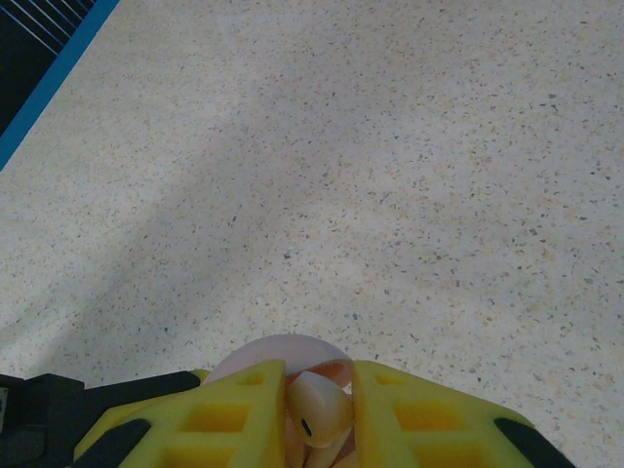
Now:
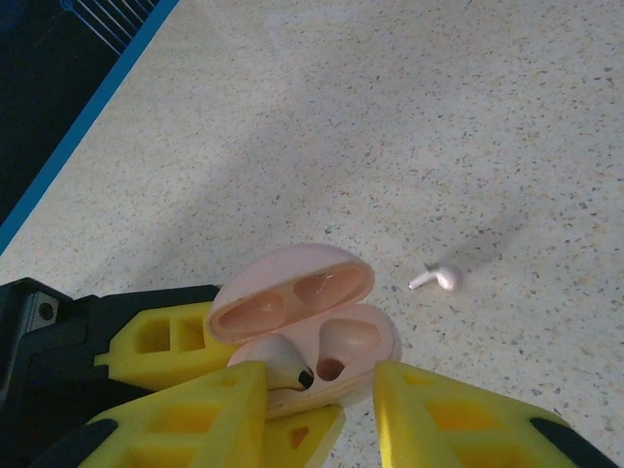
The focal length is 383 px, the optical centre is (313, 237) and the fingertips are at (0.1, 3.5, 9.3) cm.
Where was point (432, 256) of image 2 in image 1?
[392, 283]
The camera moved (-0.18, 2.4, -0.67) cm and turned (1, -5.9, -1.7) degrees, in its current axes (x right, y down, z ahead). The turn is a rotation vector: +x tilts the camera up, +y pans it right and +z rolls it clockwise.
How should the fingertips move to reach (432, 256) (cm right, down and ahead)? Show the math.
Match in image 1: (392, 283)
Lens distortion: small
Without the rotation = (392, 283) rotated by (-1, 5.9, 1.7) degrees = (433, 294)
Shift in y = 294 - 256 = 38 px
Pixels from centre = 294 - 237 = 57 px
Depth = (focal length * move down - pixels from centre * move ahead) / shift = (383 * 2.4 - 57 * (-0.67)) / 38 = (919.2 - (-38.19)) / 38 = 957.39 / 38 = 25.2 cm
Right of the camera = (x - centre x) * depth / focal length = (432 - 313) * 25.2 / 383 = 7.8 cm
Down from the camera = (y - centre y) * depth / focal length = (256 - 237) * 25.2 / 383 = 1.3 cm
From the fingertips = (right, down, depth) - fingertips = (7.8, 1.3, 25.2) - (0.1, 3.5, 9.3) = (7.7, -2.2, 15.9) cm
If I closed now, would that point be between the fingertips? no
